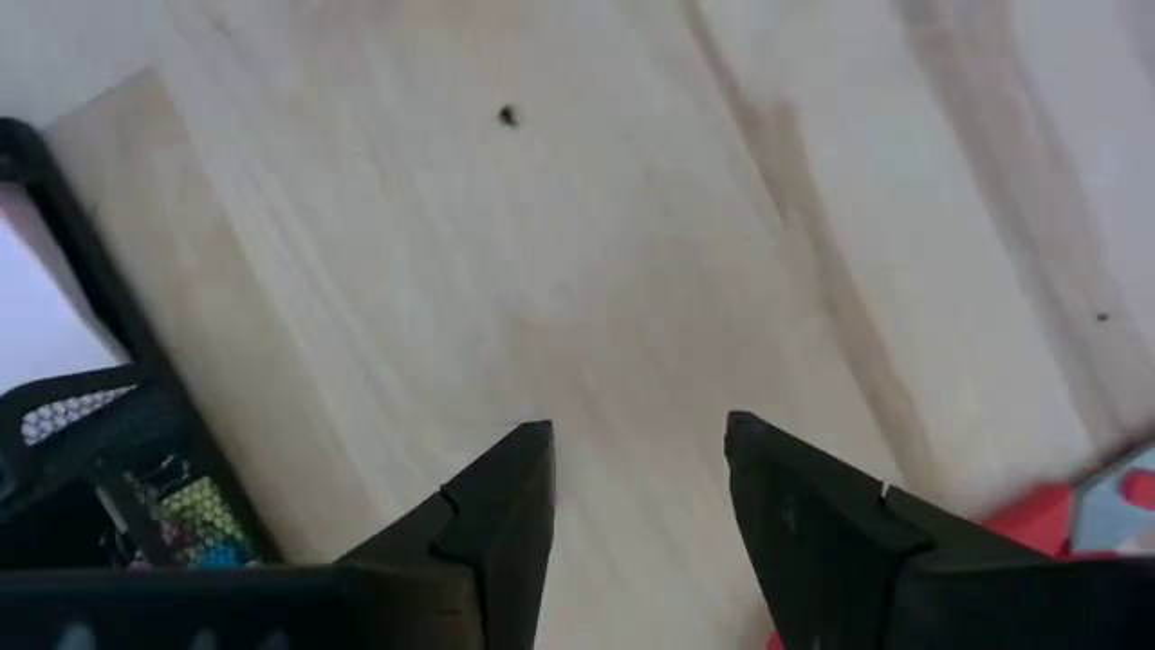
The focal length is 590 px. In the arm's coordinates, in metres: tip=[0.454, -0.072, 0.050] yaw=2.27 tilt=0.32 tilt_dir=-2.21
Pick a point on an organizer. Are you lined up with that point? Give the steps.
Organizer: at (121, 495)
Going straight down, the gripper lands at: (634, 392)
Error right in the picture ≈ -0.141 m
Error up in the picture ≈ -0.028 m
Picture right, in the arm's axes = (cos(yaw), sin(yaw)) = (cos(2.27), sin(2.27)) = (-0.644, 0.765)
Picture up, in the arm's axes = (-sin(yaw), cos(yaw)) = (-0.765, -0.644)
Move = error right × picture right + error up × picture up = -0.141 × (-0.644, 0.765) + (-0.028) × (-0.765, -0.644) = (0.112, -0.090) m
Goal = tip + move = (0.454, -0.072) + (0.112, -0.090) = (0.566, -0.162) m
Distance to move = √(0.112² + (-0.090)²) = 0.144 m
Lined up (within 0.02 m)? 0.144 ≥ 0.02, so no
